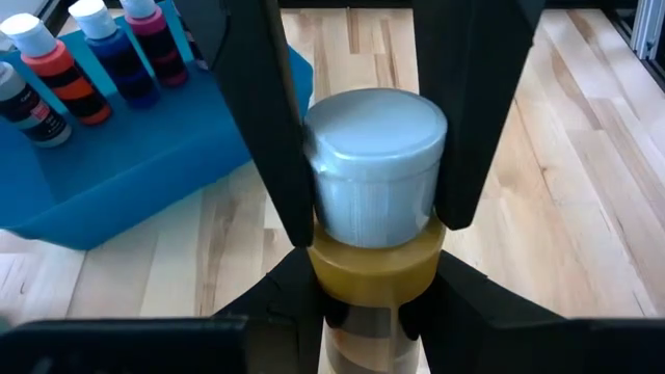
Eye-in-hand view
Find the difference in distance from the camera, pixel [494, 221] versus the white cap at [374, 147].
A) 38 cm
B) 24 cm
B

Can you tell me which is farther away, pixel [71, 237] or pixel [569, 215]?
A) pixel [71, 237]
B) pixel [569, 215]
B

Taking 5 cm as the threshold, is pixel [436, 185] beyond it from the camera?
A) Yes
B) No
A

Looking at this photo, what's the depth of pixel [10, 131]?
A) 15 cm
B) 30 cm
B

